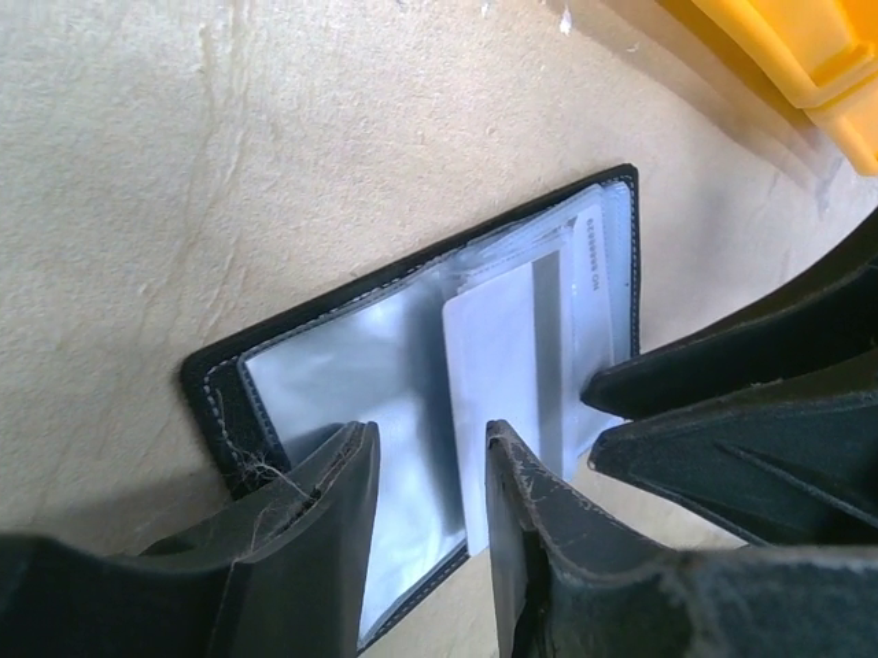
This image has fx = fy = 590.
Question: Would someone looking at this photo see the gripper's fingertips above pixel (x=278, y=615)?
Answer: Yes

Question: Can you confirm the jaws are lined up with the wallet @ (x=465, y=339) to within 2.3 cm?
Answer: Yes

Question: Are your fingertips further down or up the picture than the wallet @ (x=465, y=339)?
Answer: Down

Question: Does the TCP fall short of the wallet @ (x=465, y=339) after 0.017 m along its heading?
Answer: Yes

